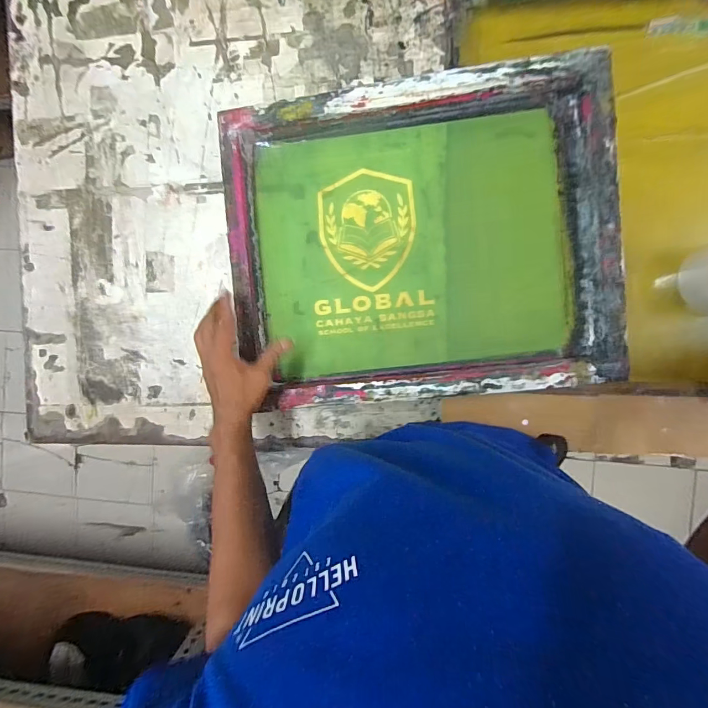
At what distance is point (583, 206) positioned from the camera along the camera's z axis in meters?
0.52

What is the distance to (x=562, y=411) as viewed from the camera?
55.3 centimetres

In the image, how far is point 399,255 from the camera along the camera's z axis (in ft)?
1.83

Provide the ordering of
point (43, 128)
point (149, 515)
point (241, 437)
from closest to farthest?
point (241, 437) → point (43, 128) → point (149, 515)

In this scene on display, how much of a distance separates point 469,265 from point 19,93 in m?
0.70

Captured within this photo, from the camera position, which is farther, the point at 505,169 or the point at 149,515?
the point at 149,515

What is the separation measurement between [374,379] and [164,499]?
1.23 metres

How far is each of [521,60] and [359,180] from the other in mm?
239

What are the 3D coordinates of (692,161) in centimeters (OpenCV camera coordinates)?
(45.8, -26.0, 54.6)

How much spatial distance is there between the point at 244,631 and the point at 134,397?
48.1cm

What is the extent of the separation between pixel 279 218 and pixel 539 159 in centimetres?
35.1

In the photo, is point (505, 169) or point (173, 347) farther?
point (173, 347)

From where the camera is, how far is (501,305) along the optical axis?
0.55 m

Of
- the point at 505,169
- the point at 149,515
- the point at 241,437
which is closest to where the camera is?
the point at 241,437

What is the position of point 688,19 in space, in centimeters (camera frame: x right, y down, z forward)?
(44.6, -44.6, 53.8)

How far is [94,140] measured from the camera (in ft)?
1.93

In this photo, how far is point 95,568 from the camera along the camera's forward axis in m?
1.09

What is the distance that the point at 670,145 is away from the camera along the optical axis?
0.55 meters

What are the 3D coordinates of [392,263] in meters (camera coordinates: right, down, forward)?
(0.054, -0.126, 0.558)

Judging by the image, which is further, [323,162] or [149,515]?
[149,515]

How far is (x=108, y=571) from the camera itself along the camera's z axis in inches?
43.97

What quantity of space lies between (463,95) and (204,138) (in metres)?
0.36

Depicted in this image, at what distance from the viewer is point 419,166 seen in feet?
1.80
